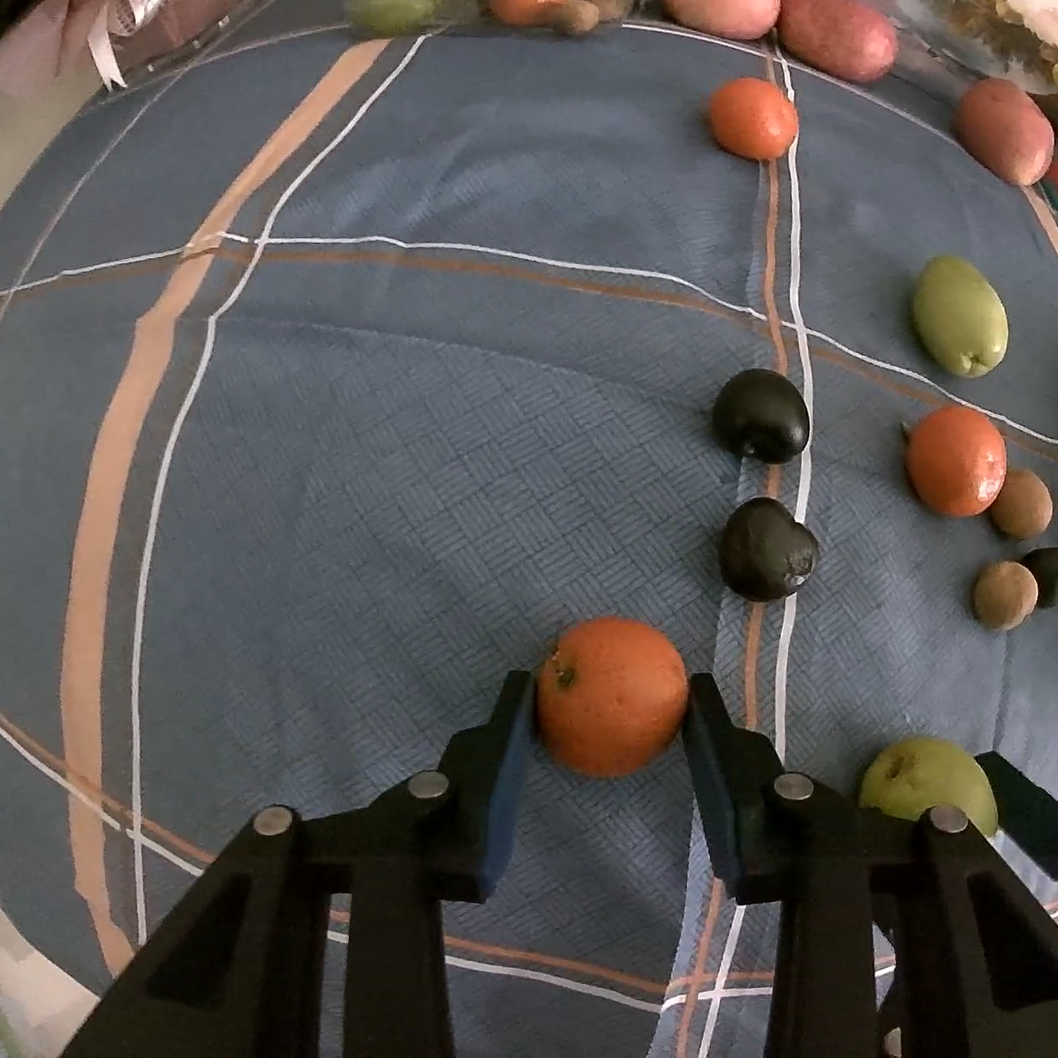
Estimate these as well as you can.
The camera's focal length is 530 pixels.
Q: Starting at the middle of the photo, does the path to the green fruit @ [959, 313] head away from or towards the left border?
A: Away from
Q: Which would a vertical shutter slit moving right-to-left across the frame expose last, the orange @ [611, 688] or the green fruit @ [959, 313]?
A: The orange
